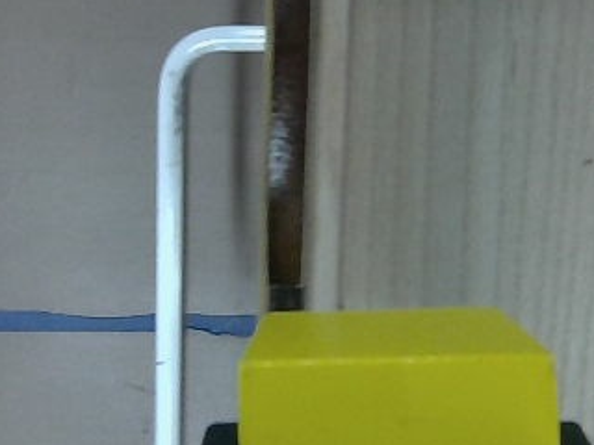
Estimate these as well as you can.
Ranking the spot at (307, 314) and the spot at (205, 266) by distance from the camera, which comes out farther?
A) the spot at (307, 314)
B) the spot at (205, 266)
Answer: B)
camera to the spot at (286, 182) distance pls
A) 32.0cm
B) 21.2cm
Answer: B)
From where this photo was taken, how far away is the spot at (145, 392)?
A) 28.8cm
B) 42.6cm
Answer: B)
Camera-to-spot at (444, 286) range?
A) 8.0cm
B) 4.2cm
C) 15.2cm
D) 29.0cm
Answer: D)
